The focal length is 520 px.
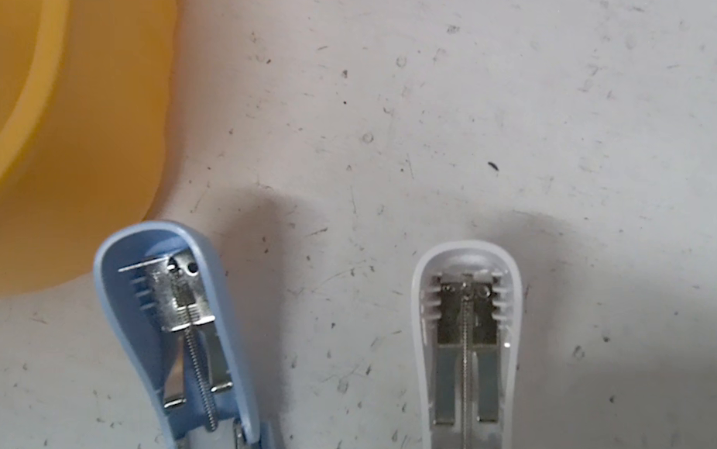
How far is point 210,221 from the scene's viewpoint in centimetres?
18.3

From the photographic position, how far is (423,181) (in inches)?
6.77

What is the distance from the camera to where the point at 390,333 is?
16.1 cm

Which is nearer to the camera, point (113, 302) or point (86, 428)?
point (113, 302)

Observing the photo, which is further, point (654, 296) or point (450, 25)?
point (450, 25)

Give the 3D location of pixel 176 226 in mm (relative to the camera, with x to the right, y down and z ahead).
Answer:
(-43, 1, 140)

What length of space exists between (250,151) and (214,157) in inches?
0.48

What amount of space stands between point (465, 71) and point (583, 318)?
3.46 inches

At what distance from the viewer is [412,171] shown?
0.174 metres

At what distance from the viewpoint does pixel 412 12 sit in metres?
0.190

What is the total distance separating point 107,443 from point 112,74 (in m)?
0.099

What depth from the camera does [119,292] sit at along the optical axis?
0.483 ft

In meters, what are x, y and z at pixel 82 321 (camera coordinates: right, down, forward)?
(-0.083, 0.029, 0.183)

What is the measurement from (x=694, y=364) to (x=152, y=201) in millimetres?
179

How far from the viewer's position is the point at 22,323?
0.187m

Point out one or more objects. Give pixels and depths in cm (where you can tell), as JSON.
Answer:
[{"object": "white stapler", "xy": [467, 343]}, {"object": "blue stapler", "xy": [216, 436], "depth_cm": 14.8}]

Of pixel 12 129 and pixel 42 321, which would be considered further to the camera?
pixel 42 321

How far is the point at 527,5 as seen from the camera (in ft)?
0.595
